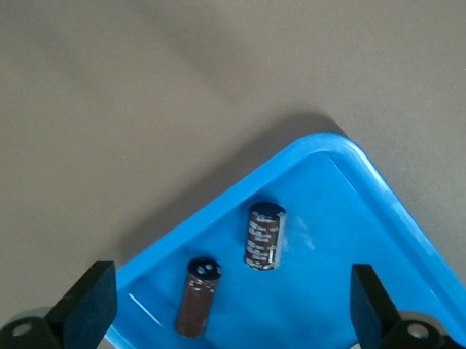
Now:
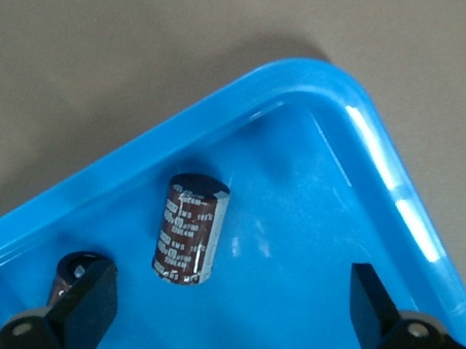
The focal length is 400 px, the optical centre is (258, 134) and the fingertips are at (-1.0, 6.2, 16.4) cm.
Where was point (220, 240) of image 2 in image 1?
[283, 241]
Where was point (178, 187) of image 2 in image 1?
[255, 213]
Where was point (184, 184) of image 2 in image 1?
[259, 211]
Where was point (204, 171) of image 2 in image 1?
[269, 200]
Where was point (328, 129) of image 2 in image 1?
[342, 167]
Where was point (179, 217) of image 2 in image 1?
[258, 231]
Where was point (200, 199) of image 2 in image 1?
[269, 219]
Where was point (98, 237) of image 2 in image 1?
[206, 248]
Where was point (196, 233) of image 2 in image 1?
[270, 239]
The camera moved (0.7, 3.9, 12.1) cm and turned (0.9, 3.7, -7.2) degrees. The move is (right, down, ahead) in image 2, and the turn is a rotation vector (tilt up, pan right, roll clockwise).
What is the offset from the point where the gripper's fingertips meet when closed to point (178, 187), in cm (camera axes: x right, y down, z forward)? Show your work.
Match in image 1: (255, 213)
Lens distortion: small
Corrected for the turn = (255, 213) rotated by (-0.9, -3.7, 7.2) degrees = (219, 217)
Disparity in x = 219 − 178 = 41 px
Pixels from centre = 219 − 258 = -39 px
Depth = (focal length × move right − pixels from centre × move ahead) / disparity = (400 × 0.7 − (-39) × 12.1) / 41 = (280 − (-471.9)) / 41 = 751.9 / 41 = 18.3 cm
Right of the camera = (x − centre x) × depth / focal length = (178 − 258) × 18.3 / 400 = -3.7 cm
Down from the camera = (y − centre y) × depth / focal length = (187 − 134) × 18.3 / 400 = 2.4 cm
Offset = (right, down, depth) − fingertips = (-3.7, 2.4, 18.3) − (-1.0, 6.2, 16.4) = (-2.7, -3.8, 1.9) cm
Between the fingers? no
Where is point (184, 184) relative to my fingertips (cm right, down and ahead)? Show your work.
Match in image 1: (259, 211)
Lens distortion: small
Corrected for the turn = (259, 211) rotated by (-0.9, -3.7, 7.2) degrees = (223, 216)
Disparity in x = 223 − 184 = 39 px
Pixels from centre = 223 − 258 = -35 px
Depth = (focal length × move right − pixels from centre × move ahead) / disparity = (400 × 0.7 − (-35) × 12.1) / 39 = (280 − (-423.5)) / 39 = 703.5 / 39 = 18.0 cm
Right of the camera = (x − centre x) × depth / focal length = (184 − 258) × 18.0 / 400 = -3.3 cm
Down from the camera = (y − centre y) × depth / focal length = (184 − 134) × 18.0 / 400 = 2.2 cm
Offset = (right, down, depth) − fingertips = (-3.3, 2.2, 18.0) − (-1.0, 6.2, 16.4) = (-2.3, -4.0, 1.6) cm
Between the fingers? no
